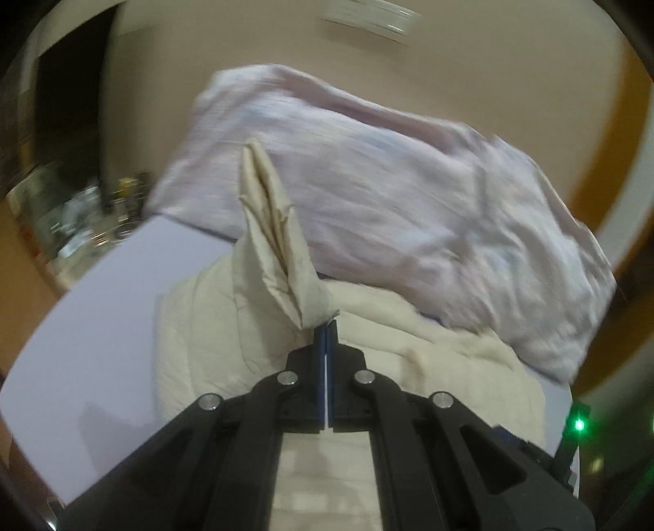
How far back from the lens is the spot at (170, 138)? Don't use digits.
twenty-two inches
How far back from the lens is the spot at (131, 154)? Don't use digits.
twenty-four inches
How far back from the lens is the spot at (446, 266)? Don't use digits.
sixteen inches
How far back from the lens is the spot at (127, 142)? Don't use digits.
twenty-three inches
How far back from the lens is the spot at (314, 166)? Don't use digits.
fourteen inches
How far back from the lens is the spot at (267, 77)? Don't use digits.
fourteen inches
